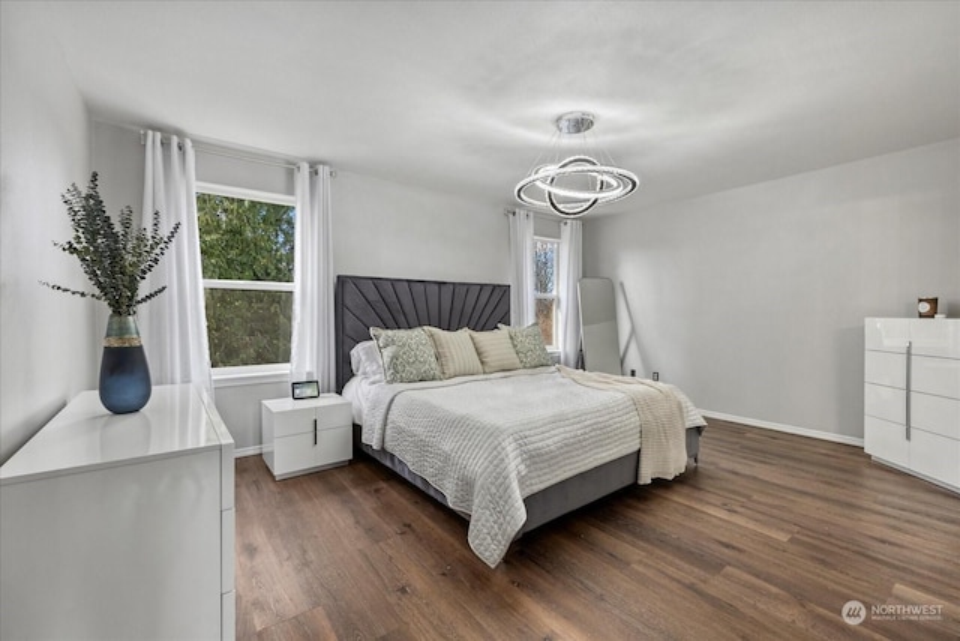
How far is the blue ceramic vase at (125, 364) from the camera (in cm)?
157.2
